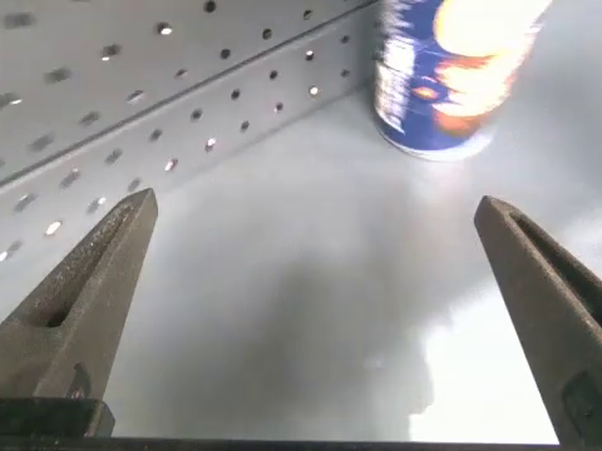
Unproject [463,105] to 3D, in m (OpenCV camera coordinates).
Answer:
(0.083, -0.061, 0.213)

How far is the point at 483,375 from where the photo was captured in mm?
178

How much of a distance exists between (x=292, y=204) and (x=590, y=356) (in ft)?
0.56

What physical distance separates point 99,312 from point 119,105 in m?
0.14

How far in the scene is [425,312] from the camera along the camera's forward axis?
0.19 m

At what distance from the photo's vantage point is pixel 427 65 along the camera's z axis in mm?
198

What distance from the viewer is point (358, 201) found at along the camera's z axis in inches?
9.21

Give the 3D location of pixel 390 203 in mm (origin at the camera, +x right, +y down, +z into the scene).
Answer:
(50, -12, 232)

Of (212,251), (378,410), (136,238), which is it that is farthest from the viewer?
(212,251)

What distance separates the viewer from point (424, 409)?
17.0cm

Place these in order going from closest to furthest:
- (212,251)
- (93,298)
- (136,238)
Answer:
1. (93,298)
2. (136,238)
3. (212,251)

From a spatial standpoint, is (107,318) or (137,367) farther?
(137,367)

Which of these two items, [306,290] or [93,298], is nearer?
[93,298]

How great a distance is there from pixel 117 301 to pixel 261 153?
0.17 meters

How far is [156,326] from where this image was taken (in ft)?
0.64

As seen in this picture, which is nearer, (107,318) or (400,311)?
(107,318)

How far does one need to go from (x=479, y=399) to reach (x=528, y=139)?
165mm

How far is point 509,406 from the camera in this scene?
171mm

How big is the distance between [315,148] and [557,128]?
0.499 feet

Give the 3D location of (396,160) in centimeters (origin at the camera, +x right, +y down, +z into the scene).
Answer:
(5.7, -3.9, 24.8)

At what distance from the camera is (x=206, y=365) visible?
0.603 ft

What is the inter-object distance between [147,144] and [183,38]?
0.06 metres

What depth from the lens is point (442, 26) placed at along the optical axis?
179 mm
